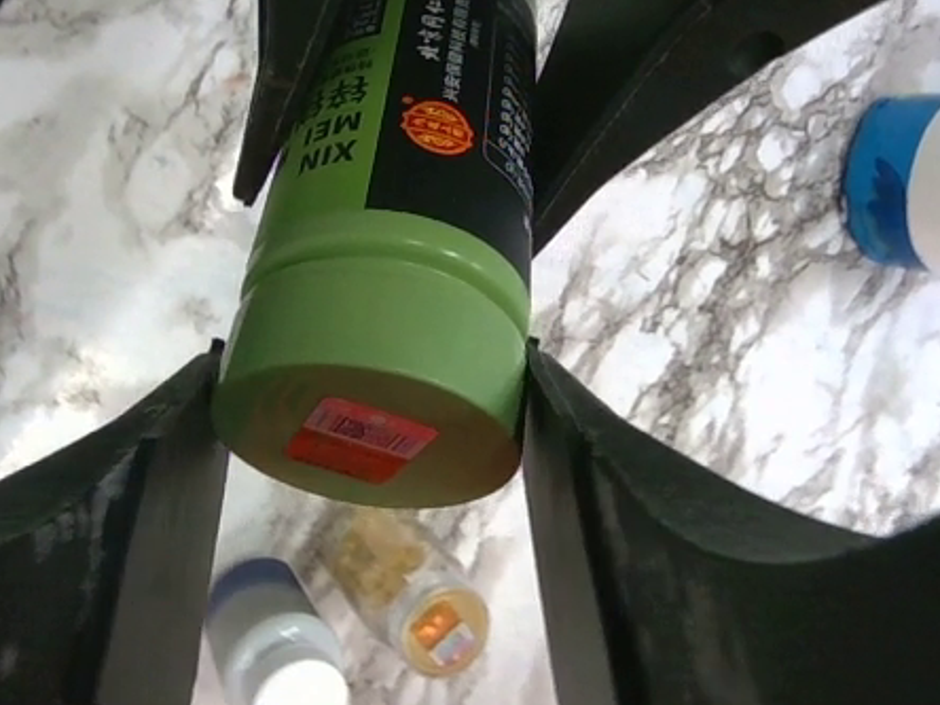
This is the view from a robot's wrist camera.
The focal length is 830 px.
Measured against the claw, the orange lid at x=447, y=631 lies right.
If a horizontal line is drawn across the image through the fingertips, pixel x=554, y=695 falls below it.
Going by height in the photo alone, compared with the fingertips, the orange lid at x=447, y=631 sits lower.
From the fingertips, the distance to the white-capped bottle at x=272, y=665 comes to 22.3 cm.
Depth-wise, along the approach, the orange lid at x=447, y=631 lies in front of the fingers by 2.1 cm.
